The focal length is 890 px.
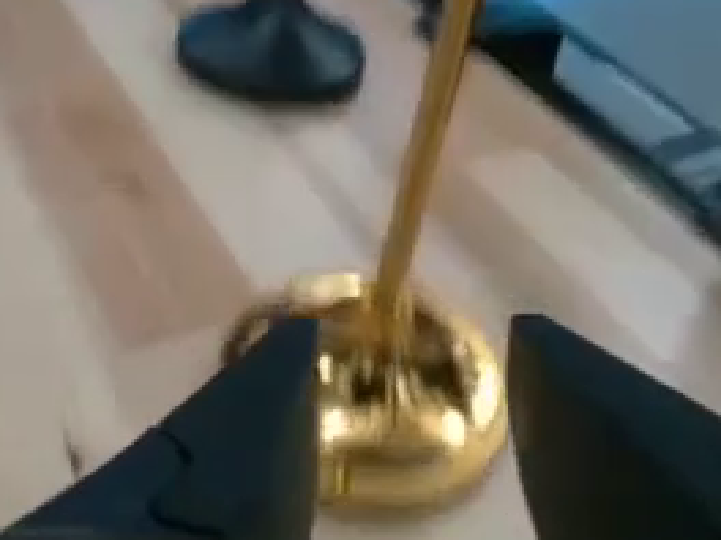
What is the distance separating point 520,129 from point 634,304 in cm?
8.9

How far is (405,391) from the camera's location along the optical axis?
200 mm

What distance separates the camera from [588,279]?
0.26 meters

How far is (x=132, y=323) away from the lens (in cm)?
21.8

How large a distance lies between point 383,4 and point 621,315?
19.4cm

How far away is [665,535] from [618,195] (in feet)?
0.79

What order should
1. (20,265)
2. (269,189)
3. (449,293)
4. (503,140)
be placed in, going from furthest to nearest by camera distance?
(503,140)
(269,189)
(449,293)
(20,265)

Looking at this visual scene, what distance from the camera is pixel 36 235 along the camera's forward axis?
23.6 cm

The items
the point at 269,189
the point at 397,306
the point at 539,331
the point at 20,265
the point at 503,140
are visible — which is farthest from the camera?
the point at 503,140

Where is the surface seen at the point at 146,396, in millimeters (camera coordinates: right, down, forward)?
(-49, 29, 203)

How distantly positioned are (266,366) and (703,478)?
0.04 meters

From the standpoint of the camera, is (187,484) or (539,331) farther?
(539,331)

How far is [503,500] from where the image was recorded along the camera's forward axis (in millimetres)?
199

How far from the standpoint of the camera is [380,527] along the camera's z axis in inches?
7.44

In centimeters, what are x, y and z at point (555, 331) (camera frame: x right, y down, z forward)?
(2.2, 0.7, 10.2)

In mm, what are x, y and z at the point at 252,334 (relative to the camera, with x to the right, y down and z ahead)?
(-26, 15, 218)

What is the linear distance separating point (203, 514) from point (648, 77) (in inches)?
94.75

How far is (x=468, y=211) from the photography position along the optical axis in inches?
10.83

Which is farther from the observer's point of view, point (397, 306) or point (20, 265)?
point (20, 265)

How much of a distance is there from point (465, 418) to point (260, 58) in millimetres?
157

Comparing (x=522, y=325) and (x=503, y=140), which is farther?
(x=503, y=140)

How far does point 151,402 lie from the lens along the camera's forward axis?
0.20 meters

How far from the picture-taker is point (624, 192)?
29.8cm
